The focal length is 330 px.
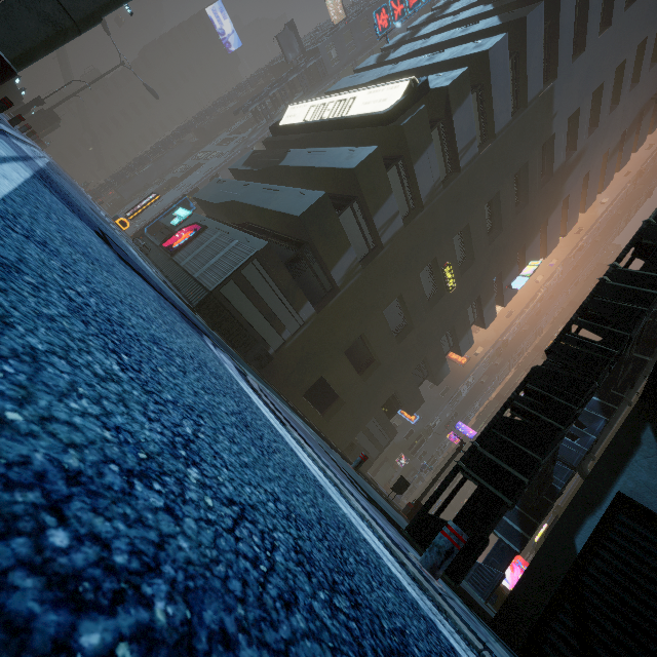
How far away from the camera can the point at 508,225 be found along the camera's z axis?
2150 cm

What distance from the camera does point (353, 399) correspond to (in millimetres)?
18516

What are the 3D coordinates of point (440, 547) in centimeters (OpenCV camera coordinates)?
(115, 225, 337)

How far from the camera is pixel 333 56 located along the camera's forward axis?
39188 mm

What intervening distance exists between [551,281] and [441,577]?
4237 centimetres

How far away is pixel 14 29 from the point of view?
7.28 metres

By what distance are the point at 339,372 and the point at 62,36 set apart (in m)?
14.6

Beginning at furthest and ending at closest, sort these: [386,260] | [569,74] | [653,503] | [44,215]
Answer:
[569,74], [386,260], [653,503], [44,215]

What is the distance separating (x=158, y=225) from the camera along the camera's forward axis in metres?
26.1

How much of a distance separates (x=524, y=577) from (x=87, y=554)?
5.78m

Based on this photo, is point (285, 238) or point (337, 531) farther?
point (285, 238)

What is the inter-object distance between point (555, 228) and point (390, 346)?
18.6 meters

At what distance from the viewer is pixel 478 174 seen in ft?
57.8

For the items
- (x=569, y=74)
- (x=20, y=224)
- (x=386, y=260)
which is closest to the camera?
(x=20, y=224)

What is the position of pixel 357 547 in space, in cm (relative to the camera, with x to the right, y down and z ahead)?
(18, 135, 202)

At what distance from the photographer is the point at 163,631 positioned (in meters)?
0.50

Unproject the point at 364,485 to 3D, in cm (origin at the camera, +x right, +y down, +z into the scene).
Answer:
(86, 369, 774)

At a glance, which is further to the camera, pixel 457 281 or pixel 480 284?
pixel 480 284

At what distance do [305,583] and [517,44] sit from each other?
2335cm

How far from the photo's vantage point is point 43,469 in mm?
562

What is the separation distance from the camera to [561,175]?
2322 cm

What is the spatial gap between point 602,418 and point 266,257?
11380 millimetres

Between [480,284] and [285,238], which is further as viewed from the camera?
[480,284]
